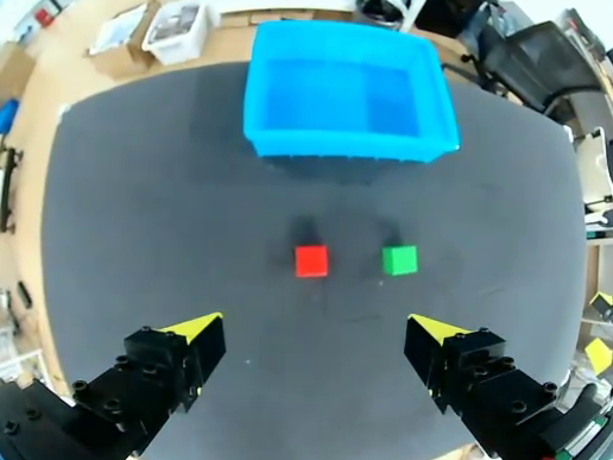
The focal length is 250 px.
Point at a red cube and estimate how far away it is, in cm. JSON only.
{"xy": [310, 256], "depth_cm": 25.3}
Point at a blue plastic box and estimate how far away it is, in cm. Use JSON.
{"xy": [334, 88], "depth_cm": 29.8}
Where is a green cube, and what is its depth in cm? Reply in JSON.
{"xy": [400, 260], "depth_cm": 26.2}
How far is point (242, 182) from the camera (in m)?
0.279
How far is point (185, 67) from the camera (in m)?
1.023
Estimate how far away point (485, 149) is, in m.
0.321
